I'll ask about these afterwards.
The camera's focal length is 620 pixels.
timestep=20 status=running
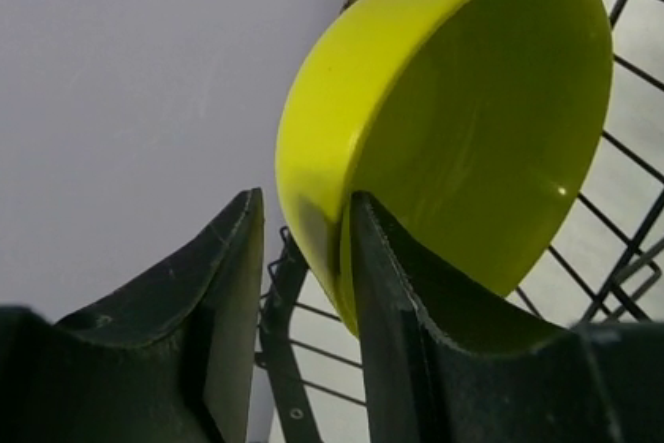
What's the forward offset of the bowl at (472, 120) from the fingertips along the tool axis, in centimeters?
Approximately 6.1 cm.
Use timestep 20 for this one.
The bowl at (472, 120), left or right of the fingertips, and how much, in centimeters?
Right by 5.8 cm.
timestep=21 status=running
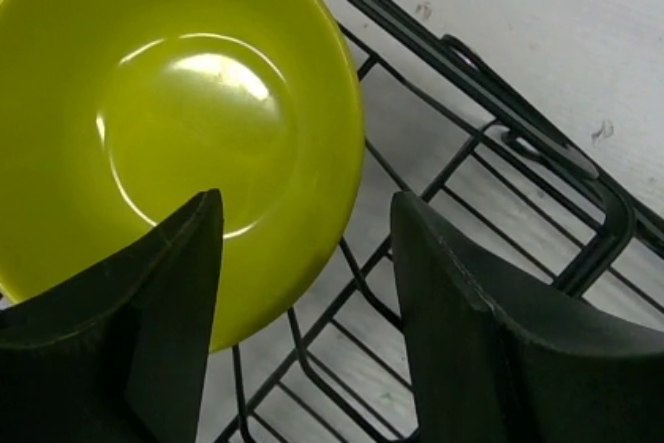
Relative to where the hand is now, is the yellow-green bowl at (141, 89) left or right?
Left.
